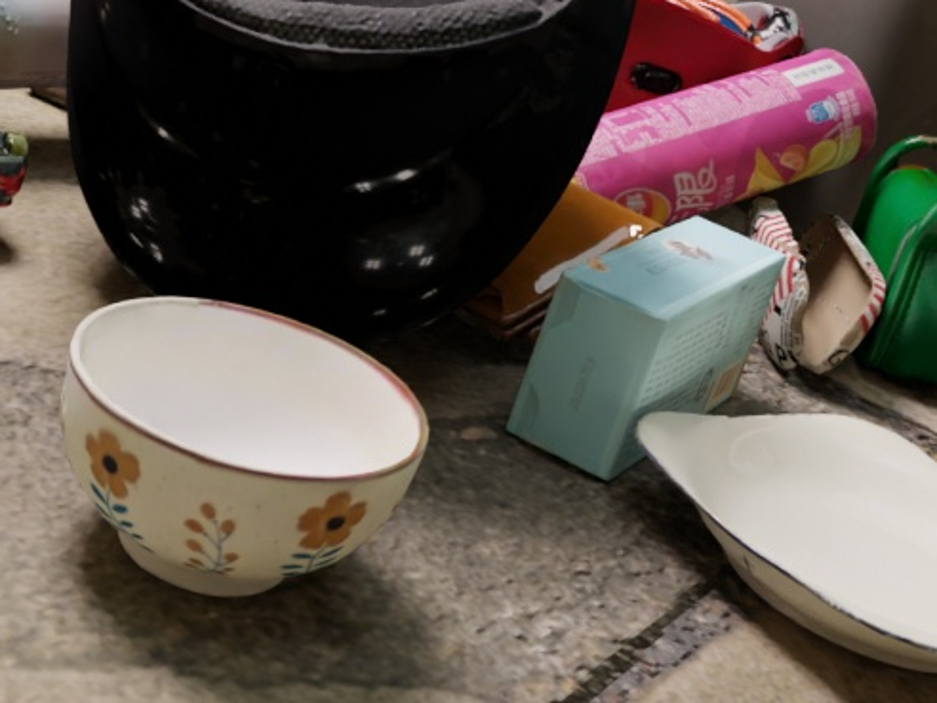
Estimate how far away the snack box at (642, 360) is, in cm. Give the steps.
Edge pixels: (701, 216), (584, 472)
Physical size ≈ 12.3 cm
Size in pixels = sqrt((701 - 584)^2 + (472 - 216)^2) = 281 px
Focal length ≈ 1750 px
Distance = focal length * physical size / size in pixels = 1750 * 12.3 / 281 = 76.6 cm
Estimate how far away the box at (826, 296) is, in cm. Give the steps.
Edge pixels: (818, 218), (817, 374)
Physical size ≈ 8.4 cm
Size in pixels = sqrt((818 - 817)^2 + (374 - 218)^2) = 156 px
Distance = focal length * physical size / size in pixels = 1750 * 8.4 / 156 = 94.2 cm
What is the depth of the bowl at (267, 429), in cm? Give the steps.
Edge pixels: (63, 436), (428, 436)
Physical size ≈ 11.3 cm
Size in pixels = 428 - 63 = 365 px
Distance = focal length * physical size / size in pixels = 1750 * 11.3 / 365 = 54.2 cm
